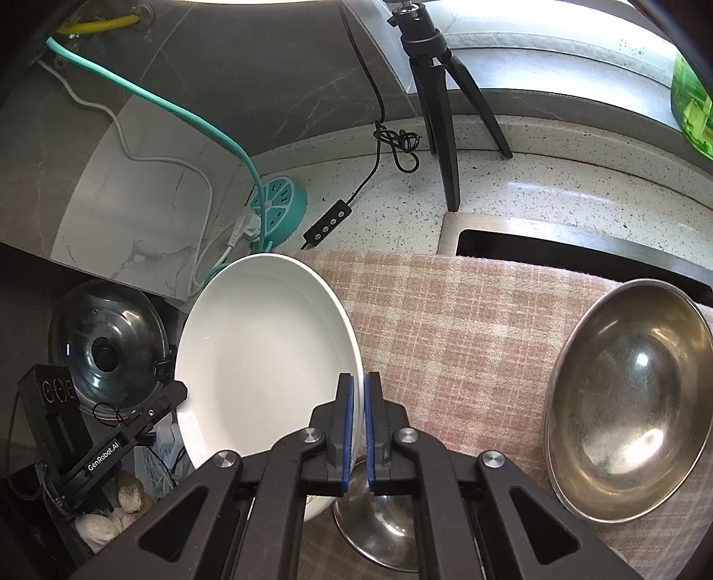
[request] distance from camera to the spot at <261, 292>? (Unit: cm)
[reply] 18.5 cm
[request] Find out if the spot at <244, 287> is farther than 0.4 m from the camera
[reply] no
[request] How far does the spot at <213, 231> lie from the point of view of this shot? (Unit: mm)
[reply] 439 mm
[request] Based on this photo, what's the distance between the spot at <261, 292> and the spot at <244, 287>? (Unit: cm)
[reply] 1.6 cm
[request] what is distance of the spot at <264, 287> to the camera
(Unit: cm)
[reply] 18.3 cm
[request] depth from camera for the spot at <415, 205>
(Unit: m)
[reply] 0.299 m
